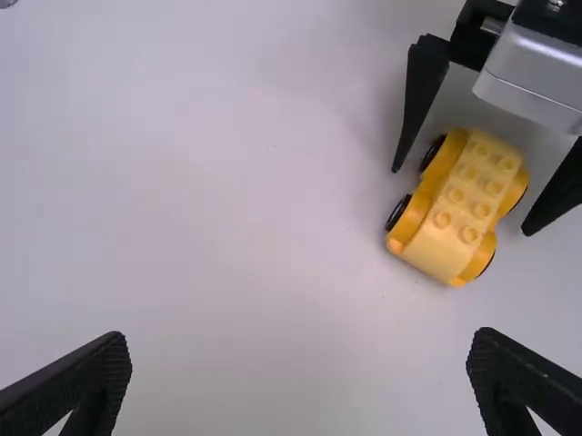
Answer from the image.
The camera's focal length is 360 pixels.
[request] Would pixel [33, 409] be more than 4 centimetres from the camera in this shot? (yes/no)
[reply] Yes
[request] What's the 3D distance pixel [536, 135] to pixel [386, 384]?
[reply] 20.1 centimetres
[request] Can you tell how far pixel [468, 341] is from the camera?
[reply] 22.0 centimetres
